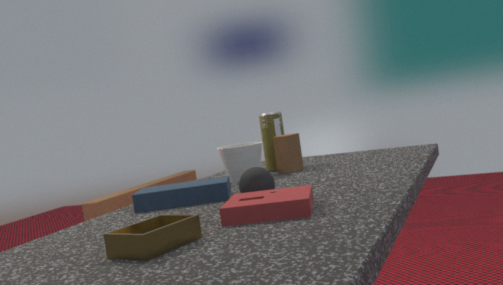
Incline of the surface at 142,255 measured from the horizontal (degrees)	90
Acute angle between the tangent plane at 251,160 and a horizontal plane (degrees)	77
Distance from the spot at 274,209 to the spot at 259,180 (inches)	5.1
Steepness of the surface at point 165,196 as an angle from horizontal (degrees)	90
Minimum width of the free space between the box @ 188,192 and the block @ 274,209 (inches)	4.0
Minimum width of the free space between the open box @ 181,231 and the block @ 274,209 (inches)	2.1
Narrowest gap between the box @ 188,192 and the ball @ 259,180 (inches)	2.2
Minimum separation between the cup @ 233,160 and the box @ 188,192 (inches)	4.9
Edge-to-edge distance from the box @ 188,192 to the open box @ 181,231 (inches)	8.9
